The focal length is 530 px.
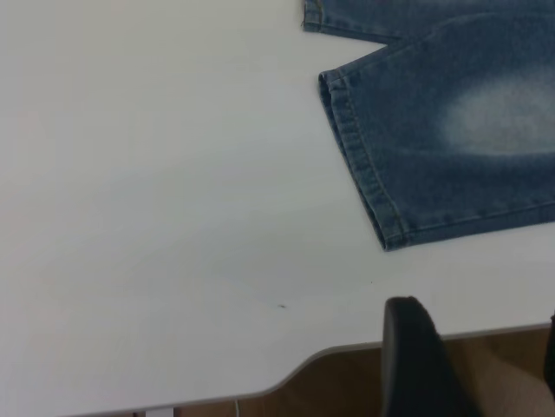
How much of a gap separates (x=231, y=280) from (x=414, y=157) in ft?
0.560

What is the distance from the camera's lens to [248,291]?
40.3 cm

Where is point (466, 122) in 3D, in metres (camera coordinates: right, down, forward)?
(0.145, -0.073, 0.423)

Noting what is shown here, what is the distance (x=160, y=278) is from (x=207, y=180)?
8.6 cm

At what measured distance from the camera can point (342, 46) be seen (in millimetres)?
459

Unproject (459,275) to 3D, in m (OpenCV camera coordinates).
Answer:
(0.130, 0.045, 0.395)

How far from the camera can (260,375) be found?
1.285 ft

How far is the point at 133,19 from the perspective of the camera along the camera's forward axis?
1.624 ft

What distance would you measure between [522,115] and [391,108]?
101 millimetres

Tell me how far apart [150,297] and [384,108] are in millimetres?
237

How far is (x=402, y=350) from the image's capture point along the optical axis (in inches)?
3.91

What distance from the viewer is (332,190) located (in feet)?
1.368

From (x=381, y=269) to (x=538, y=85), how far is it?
193 millimetres

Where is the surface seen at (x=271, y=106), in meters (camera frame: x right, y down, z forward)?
(-0.010, -0.091, 0.446)

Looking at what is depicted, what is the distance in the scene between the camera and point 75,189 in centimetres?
43.9

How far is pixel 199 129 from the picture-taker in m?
0.447

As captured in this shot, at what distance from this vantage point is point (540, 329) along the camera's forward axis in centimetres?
39.0

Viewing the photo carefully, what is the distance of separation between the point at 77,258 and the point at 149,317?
0.250 ft
